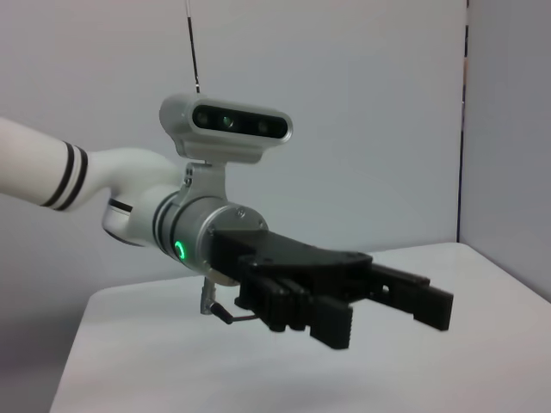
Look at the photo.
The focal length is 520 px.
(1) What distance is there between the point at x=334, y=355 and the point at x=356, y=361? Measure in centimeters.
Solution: 2.7cm
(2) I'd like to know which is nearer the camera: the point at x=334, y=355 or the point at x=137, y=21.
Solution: the point at x=334, y=355
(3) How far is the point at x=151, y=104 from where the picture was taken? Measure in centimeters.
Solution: 71.4cm
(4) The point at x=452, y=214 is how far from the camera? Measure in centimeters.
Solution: 87.1cm
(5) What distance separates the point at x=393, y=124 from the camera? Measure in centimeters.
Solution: 79.9cm
